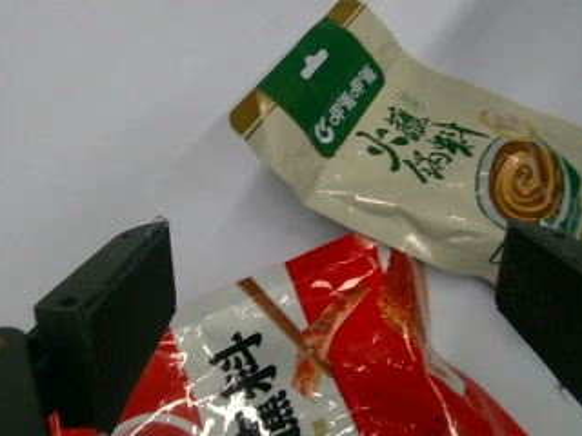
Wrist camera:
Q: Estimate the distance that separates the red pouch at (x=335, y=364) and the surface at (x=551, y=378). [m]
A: 0.096 m
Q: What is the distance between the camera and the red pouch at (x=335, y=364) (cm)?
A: 15.5 cm
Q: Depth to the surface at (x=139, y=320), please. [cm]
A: 8.0 cm
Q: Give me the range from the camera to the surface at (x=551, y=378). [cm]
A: 16.8 cm
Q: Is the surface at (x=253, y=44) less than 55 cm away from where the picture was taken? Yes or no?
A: yes
